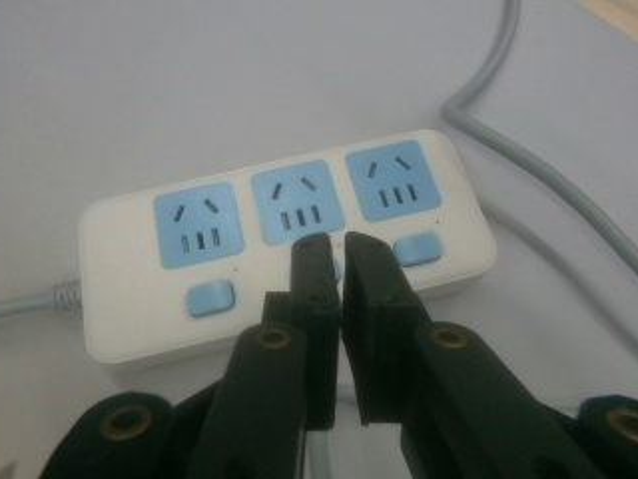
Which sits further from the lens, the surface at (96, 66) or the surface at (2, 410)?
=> It would be the surface at (96, 66).
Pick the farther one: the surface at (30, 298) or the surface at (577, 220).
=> The surface at (577, 220) is further.
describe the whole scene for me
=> A white power strip with light blue outlets and switches sits on a pale grey surface. Grey cable runs around it, and nothing is plugged into the outlets. The dark gripper jaws reach in from the bottom and block part of the view of the strip.
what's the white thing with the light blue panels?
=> It's a power strip with three outlet panels.
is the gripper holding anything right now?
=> No, the jaws look closed with nothing held between them.
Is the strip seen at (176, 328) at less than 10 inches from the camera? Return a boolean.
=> True
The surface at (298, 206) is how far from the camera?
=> 7.1 inches from the camera.
